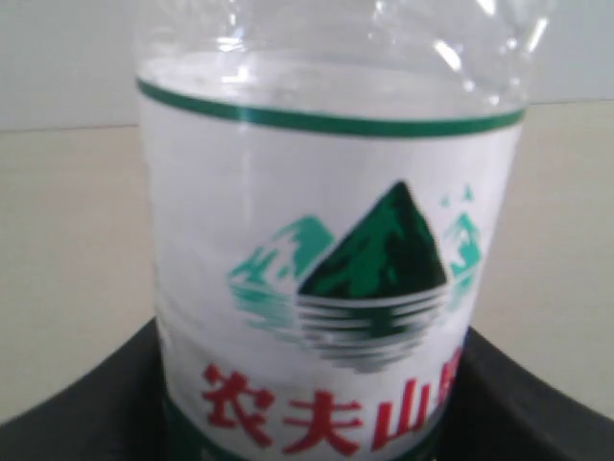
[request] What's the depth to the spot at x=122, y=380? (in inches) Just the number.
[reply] 3.2
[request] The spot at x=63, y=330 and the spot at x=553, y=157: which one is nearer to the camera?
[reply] spot at x=63, y=330
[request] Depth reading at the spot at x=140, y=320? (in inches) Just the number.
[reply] 15.4
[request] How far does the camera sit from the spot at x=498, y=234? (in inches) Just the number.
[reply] 16.9
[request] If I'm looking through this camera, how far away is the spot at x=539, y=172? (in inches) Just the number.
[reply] 18.4
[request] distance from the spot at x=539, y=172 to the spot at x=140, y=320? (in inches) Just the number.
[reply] 15.5
